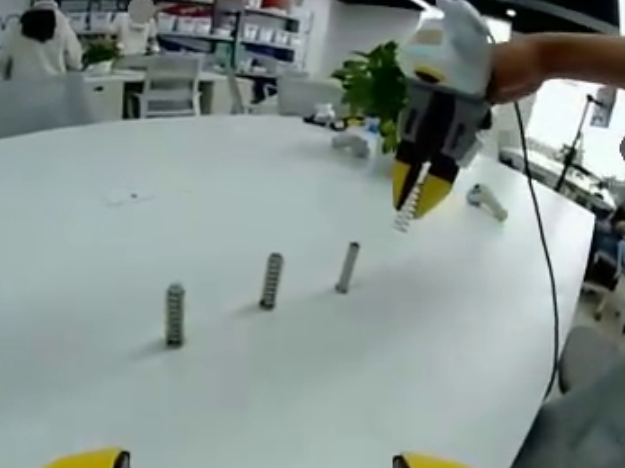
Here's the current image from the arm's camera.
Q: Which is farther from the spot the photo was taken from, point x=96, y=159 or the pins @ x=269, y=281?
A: Point x=96, y=159.
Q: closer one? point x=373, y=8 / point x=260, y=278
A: Point x=260, y=278.
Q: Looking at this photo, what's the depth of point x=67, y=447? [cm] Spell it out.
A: Eighteen centimetres.
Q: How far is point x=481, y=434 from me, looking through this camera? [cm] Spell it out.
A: Twenty-seven centimetres.
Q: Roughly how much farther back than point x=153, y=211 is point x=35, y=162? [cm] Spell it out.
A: Eleven centimetres.
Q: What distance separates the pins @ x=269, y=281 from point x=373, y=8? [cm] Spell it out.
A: Seven hundred twenty-seven centimetres.
